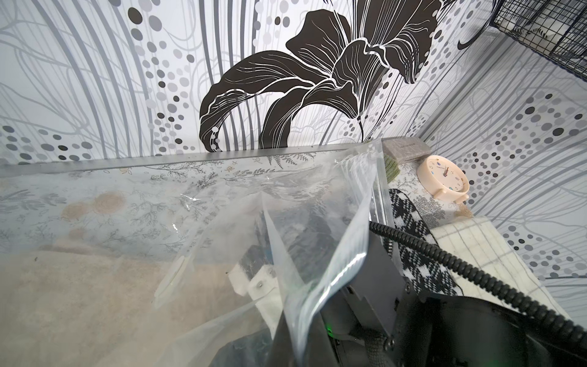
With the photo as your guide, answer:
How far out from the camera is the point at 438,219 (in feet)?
1.618

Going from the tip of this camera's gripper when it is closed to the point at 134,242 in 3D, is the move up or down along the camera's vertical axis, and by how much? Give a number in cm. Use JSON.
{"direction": "down", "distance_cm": 2.9}

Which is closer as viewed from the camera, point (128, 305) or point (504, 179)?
point (128, 305)

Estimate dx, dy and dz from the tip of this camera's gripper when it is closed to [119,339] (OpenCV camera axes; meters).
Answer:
(-0.210, 0.120, 0.148)

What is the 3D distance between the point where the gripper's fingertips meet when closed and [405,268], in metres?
0.324

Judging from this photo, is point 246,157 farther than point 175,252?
Yes

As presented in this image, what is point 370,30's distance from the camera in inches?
15.05

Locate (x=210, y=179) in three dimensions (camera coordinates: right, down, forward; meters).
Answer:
(-0.165, -0.008, 0.394)

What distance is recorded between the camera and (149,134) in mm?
379

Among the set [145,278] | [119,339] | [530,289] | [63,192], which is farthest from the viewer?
[530,289]

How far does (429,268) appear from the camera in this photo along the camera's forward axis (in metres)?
0.355

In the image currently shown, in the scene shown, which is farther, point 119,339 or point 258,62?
point 258,62

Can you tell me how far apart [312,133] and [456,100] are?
0.442m

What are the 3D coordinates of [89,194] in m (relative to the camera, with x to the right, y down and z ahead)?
(-0.327, 0.015, 0.324)

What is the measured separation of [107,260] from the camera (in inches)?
11.12

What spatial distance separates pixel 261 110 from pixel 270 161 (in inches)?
4.07

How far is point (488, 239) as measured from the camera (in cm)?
42.4

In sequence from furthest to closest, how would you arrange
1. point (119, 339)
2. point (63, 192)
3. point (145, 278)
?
point (63, 192) > point (145, 278) > point (119, 339)

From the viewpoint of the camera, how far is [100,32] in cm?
26.1

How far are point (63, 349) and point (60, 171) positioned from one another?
0.840 feet

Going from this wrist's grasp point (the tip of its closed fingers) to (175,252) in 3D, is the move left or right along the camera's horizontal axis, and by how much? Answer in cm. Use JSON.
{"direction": "left", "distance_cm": 18.2}

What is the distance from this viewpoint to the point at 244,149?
48.1 centimetres

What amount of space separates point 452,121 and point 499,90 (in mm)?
119

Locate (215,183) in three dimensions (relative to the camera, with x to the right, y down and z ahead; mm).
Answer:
(-155, -1, 391)

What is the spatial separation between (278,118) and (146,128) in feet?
0.817

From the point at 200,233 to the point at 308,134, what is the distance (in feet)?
1.071

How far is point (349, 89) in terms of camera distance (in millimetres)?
465
